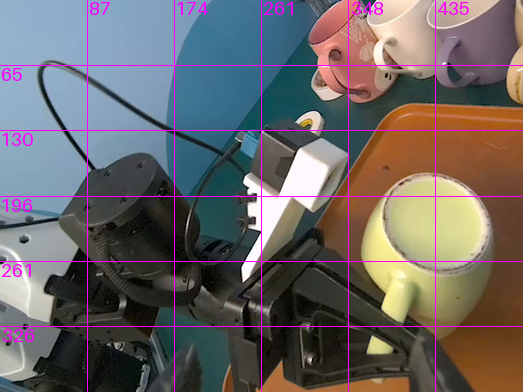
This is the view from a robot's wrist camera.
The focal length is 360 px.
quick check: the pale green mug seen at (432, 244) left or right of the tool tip right
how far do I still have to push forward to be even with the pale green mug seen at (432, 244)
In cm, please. 9.8 cm
